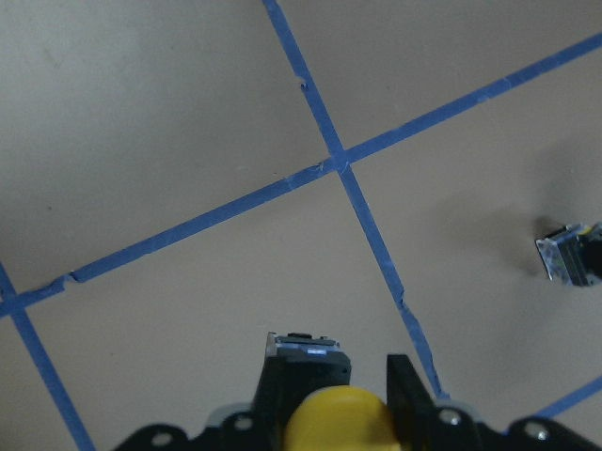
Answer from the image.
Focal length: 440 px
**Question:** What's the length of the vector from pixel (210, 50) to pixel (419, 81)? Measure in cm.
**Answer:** 15

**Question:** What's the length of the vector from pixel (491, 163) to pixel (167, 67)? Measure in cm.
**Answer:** 24

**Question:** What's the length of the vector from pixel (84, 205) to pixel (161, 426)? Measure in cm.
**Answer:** 23

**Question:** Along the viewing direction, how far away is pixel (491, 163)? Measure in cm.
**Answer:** 33

